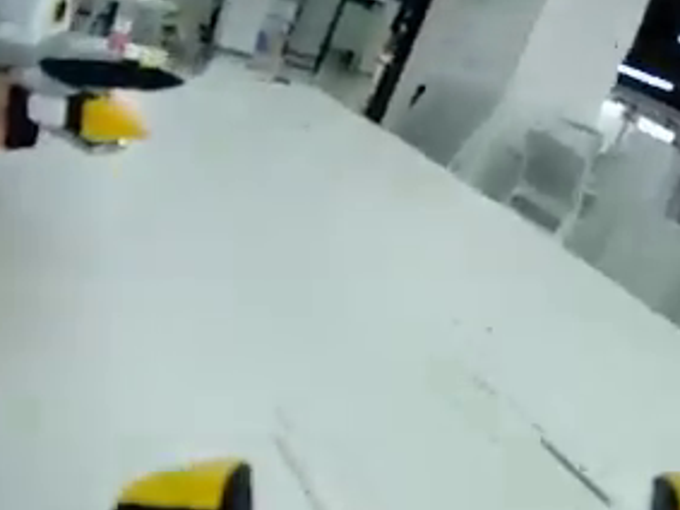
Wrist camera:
Operator: Point (472,30) vs point (613,424): how much deeper into the scene is the first? Tell me briefly.
Robot: In this image, point (472,30) is behind point (613,424) by roughly 2583 mm.
Operator: If you measured straight from point (508,248) to point (642,215) with a ruler, what would you get? Tell me briefly.
Robot: The estimated distance from point (642,215) to point (508,248) is 396 mm.
Operator: Point (508,248) is how far from the camera? Tell me briefly.
Robot: From where the picture was taken, point (508,248) is about 921 mm away.
Operator: Relative to point (625,162), how far back does point (570,104) sit? Tell me briefly.
Robot: The front-to-back separation from point (625,162) back to point (570,104) is 919 mm.
